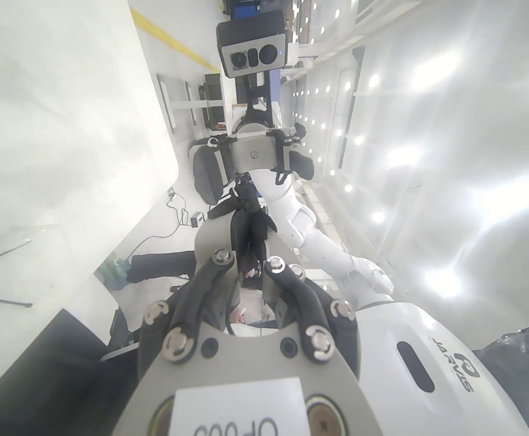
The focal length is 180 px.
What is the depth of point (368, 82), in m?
4.617
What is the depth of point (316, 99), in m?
6.065
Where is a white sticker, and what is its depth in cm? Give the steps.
Position in the image: (269, 408)
Edges: (173, 406), (305, 406)
Apparent size = 305 - 173 = 132 px
True size ≈ 3.4 cm
Distance from the camera = focal length * true size / apparent size = 180 * 3.4 / 132 = 4.6 cm
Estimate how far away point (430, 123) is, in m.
3.418
